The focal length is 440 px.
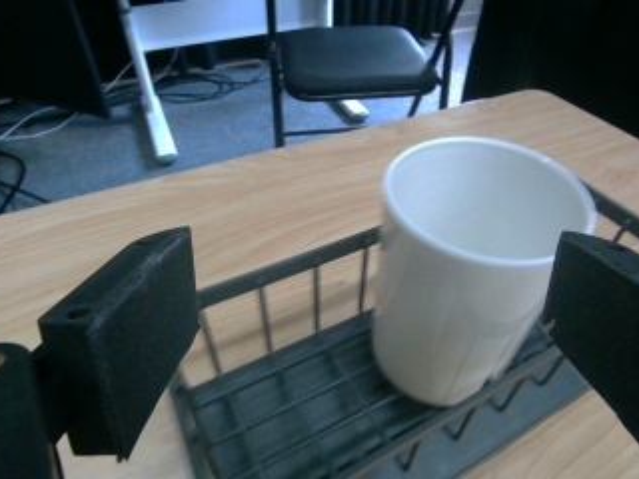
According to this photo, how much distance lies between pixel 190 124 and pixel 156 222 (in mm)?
1440

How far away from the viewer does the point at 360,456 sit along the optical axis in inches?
8.12

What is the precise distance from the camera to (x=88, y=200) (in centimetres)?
38.8

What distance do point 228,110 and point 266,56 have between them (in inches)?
19.27

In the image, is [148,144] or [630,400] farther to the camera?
[148,144]

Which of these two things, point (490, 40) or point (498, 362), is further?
point (490, 40)

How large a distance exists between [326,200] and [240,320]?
0.141m

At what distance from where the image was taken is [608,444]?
0.231 m

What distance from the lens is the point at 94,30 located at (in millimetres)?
1705

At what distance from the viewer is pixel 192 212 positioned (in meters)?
0.375

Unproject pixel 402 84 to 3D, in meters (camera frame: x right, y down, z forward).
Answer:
(0.189, -0.353, 0.981)

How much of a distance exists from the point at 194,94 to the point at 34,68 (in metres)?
0.575

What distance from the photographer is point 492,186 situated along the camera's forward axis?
184 mm

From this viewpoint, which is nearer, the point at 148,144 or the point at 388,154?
the point at 388,154

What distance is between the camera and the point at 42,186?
4.626ft

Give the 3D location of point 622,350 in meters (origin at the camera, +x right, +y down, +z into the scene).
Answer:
(0.053, 0.019, 0.073)

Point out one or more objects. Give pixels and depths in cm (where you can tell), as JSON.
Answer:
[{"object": "white cup", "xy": [468, 270], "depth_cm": 13.1}, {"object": "wire basket", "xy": [308, 400]}]

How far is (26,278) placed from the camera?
12.65 inches
